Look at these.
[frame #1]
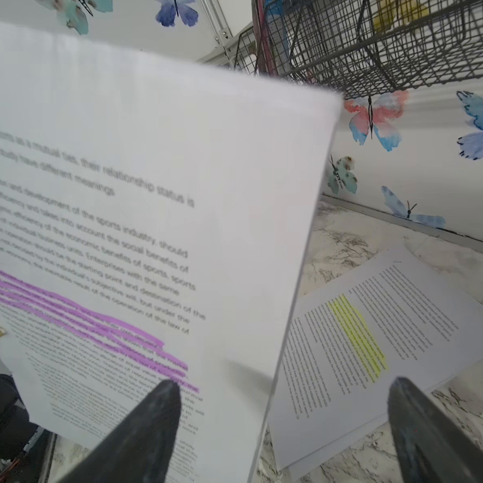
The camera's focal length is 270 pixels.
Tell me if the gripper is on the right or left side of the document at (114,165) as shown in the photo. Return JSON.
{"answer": "right"}

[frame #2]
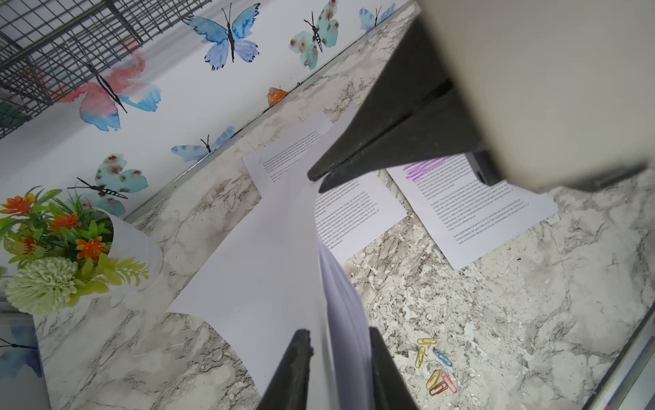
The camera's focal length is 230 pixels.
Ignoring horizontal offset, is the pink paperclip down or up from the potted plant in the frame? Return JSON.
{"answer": "down"}

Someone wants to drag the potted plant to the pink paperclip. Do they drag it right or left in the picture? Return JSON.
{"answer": "right"}

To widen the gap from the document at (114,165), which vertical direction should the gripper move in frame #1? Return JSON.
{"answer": "down"}

